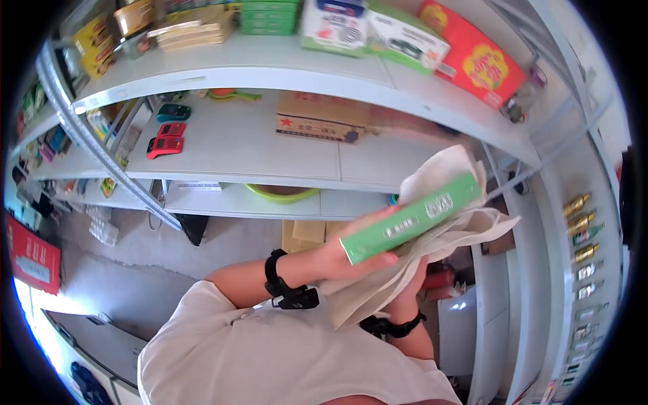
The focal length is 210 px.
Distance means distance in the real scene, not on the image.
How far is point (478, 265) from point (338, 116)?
51.24 inches

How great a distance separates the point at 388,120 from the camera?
0.870m

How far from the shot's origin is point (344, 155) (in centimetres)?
80.4

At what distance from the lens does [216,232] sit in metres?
1.339

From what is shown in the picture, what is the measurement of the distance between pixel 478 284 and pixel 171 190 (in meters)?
2.029

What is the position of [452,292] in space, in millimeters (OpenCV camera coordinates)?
(1030, 736, 1266)

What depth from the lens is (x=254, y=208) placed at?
1.078m

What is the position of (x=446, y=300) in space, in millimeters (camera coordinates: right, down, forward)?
(1069, 867, 1368)

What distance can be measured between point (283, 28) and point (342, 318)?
60.1 centimetres

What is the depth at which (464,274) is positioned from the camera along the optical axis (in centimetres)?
151.8

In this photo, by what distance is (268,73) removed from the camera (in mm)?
327

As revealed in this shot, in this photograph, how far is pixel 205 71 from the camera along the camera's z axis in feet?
1.043

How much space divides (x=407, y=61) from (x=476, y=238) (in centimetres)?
47.3

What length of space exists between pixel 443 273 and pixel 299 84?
1610 millimetres

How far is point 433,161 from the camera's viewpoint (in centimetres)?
25.3

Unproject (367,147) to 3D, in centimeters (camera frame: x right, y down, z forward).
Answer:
(19.0, -21.0, 82.3)

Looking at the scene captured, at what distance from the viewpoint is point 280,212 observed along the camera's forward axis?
44.76 inches
